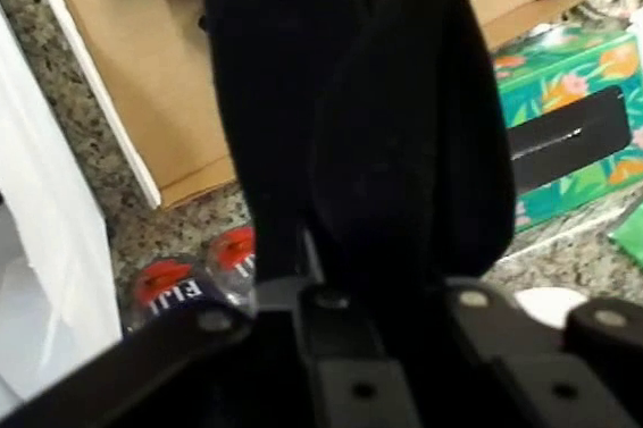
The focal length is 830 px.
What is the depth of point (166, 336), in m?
0.118
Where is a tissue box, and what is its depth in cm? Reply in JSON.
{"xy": [571, 81], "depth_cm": 63.7}
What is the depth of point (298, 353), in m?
0.116
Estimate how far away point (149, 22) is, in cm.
64.1
